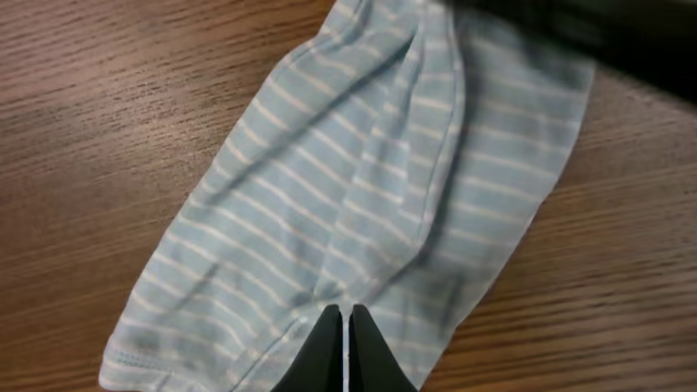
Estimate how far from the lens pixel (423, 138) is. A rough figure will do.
Roughly 14 centimetres.

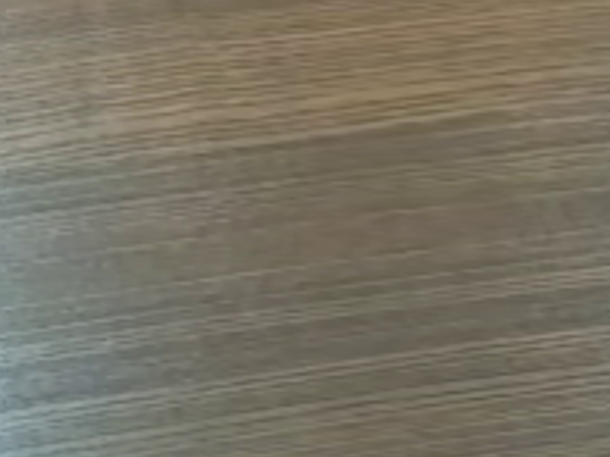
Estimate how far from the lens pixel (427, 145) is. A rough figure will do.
Roughly 36 centimetres.

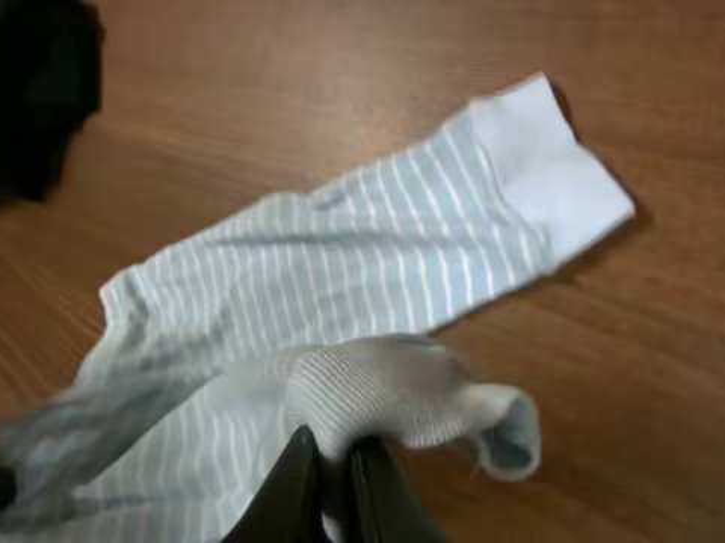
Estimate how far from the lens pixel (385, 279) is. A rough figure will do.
Roughly 23 centimetres.

